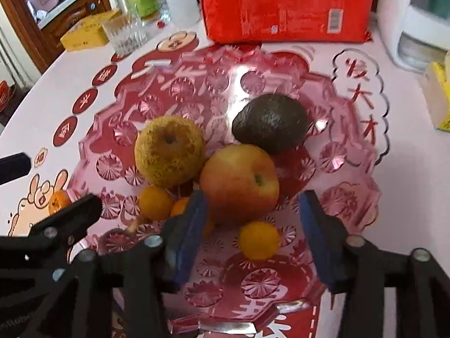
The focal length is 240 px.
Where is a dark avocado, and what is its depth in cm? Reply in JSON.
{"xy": [271, 122], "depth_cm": 19.9}
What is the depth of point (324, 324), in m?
0.150
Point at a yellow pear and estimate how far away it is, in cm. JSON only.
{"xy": [168, 149], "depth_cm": 19.4}
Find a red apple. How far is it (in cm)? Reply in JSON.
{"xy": [239, 181], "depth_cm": 17.2}
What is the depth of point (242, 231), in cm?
16.8
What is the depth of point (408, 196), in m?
0.211
